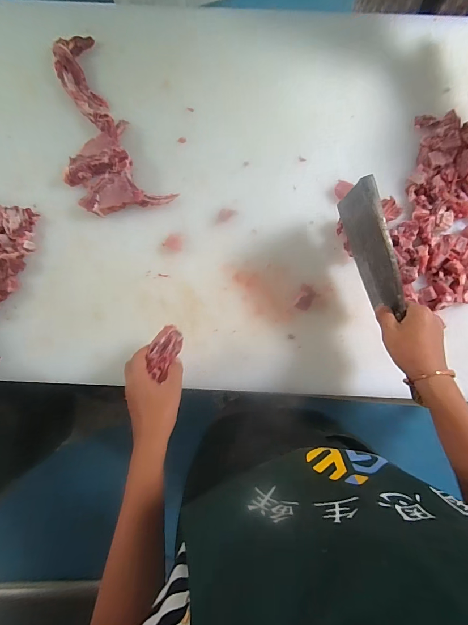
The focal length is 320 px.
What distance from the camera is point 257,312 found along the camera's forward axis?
60.7 centimetres

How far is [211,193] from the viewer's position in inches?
24.45

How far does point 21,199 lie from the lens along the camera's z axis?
1.971 ft

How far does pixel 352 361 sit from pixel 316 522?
371mm

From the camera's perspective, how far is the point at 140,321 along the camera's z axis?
0.60m

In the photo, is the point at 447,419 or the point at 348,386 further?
the point at 348,386

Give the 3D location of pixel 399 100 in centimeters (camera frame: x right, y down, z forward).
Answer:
(32.0, -41.1, 62.2)

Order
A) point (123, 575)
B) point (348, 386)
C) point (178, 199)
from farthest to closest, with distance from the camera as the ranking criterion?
point (178, 199) > point (348, 386) > point (123, 575)

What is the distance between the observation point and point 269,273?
2.014 feet

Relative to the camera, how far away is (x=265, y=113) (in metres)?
0.63

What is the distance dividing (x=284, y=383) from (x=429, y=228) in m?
0.39

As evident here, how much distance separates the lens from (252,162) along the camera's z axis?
62.2cm

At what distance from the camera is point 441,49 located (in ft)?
2.08

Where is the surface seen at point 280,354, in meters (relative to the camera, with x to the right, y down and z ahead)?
(0.085, 0.077, 0.589)

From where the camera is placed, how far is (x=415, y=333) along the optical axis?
1.479 feet

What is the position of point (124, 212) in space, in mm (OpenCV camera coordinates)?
(-208, -190, 609)

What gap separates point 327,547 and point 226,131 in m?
0.66

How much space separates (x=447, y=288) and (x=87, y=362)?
2.203 ft

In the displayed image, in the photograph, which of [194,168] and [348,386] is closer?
[348,386]

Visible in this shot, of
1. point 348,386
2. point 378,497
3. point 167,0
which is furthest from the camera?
point 167,0

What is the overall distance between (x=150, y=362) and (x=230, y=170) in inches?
15.41

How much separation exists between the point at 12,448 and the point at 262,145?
78.2 cm

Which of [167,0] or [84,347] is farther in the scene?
[167,0]
